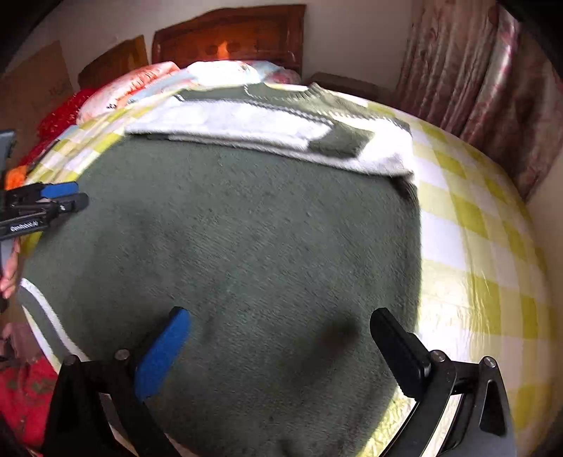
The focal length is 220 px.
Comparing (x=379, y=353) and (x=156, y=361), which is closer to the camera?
(x=156, y=361)

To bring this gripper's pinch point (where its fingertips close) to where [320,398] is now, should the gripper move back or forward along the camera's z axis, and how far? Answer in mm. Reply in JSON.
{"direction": "back", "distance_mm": 34}

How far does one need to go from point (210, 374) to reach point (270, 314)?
5.1 centimetres

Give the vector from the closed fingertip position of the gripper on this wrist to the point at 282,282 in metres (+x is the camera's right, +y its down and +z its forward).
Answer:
(0.000, -0.014, 0.003)

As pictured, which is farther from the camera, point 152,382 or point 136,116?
point 136,116

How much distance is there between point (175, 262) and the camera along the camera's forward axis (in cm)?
13.9

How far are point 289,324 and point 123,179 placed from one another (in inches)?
9.21

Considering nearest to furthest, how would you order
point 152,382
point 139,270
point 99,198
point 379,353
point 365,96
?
point 152,382 → point 379,353 → point 139,270 → point 99,198 → point 365,96

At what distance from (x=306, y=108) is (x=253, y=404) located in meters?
0.316

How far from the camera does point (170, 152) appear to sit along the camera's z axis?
0.705 feet

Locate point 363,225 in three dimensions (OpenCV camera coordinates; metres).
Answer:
(0.063, -0.015, 0.157)

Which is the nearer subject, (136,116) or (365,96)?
(136,116)

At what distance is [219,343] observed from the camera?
11.2cm

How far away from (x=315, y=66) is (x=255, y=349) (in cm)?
184.4

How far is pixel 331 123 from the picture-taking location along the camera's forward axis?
21.5cm

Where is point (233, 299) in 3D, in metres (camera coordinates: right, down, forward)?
(-0.028, 0.033, 0.126)

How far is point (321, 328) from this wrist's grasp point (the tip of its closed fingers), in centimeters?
2.8

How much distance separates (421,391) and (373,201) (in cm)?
15.1

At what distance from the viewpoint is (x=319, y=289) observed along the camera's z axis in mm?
130

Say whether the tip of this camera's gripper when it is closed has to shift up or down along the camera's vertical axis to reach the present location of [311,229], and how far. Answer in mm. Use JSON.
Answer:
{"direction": "up", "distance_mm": 48}

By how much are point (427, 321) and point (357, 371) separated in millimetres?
67

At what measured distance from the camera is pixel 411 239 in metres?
0.149

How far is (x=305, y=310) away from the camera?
12.3 cm

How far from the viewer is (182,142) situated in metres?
0.226

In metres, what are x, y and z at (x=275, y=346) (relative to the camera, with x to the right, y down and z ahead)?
(-0.003, 0.057, 0.112)

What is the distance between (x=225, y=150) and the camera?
0.210m

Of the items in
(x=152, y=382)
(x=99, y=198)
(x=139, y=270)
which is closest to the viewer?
(x=152, y=382)
